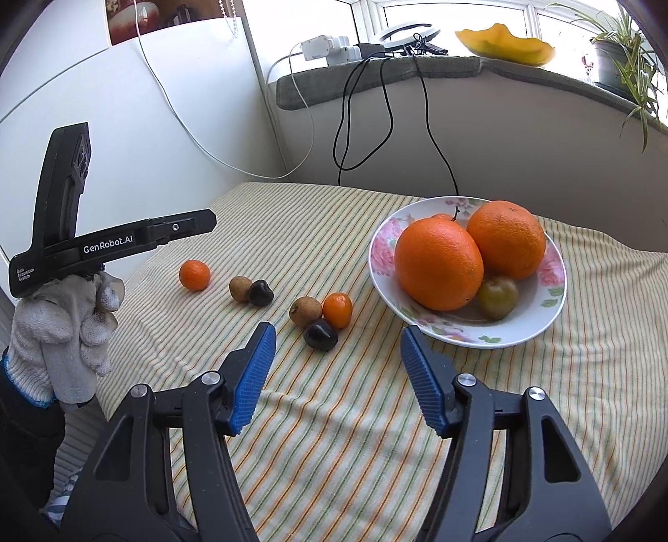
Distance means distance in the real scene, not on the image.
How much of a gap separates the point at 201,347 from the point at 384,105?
45.3 cm

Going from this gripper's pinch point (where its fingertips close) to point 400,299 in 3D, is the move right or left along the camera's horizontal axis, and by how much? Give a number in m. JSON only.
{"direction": "right", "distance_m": 0.046}

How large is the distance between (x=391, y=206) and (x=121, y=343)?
393mm

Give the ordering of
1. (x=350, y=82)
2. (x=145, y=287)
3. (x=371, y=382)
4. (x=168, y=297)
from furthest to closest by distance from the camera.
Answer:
(x=350, y=82), (x=145, y=287), (x=168, y=297), (x=371, y=382)

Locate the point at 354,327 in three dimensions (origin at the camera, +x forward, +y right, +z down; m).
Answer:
(0.205, 0.015, 0.051)

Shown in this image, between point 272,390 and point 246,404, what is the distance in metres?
0.11

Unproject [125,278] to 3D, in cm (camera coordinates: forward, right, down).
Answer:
(33.3, -36.3, 2.5)

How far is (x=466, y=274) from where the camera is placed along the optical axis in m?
0.15

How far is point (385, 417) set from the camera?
142 millimetres

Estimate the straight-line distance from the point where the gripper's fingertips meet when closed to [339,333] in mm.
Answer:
76

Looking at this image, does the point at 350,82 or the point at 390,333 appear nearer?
the point at 390,333

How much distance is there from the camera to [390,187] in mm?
501

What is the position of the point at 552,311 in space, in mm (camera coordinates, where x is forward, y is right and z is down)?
(134, 157, 34)

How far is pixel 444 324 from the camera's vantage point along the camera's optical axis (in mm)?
162

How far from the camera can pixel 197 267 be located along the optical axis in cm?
26.4

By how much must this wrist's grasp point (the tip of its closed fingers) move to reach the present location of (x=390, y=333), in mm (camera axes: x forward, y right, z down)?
(63, 42, 17)

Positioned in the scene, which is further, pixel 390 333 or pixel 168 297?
pixel 168 297

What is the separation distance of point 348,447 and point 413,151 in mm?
454

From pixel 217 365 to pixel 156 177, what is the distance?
0.36 m

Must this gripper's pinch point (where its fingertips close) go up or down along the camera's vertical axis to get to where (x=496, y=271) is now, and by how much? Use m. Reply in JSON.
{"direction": "up", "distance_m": 0.031}

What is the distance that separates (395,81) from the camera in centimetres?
34.3

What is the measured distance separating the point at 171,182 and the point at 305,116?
0.996 feet

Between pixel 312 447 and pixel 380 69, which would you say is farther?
pixel 380 69

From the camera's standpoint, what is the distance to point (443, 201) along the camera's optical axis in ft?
0.84

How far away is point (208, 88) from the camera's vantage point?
37.4 centimetres

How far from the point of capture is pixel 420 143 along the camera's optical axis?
0.41 m

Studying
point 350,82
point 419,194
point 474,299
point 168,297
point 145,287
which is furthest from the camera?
point 419,194
